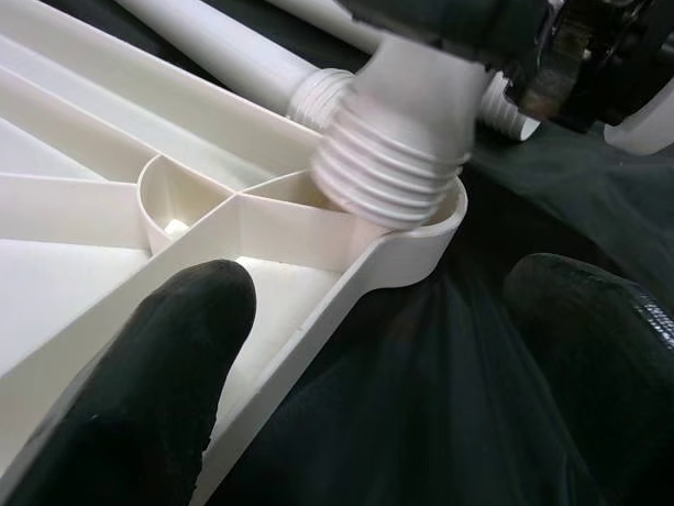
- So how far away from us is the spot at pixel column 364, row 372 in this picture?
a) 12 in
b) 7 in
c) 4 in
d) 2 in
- b) 7 in
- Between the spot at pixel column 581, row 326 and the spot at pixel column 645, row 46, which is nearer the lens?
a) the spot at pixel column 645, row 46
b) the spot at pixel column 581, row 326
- b) the spot at pixel column 581, row 326
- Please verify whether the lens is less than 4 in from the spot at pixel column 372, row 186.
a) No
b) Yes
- a) No
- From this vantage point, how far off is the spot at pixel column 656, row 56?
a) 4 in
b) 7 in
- a) 4 in
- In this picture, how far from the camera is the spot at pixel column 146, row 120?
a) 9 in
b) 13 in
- a) 9 in
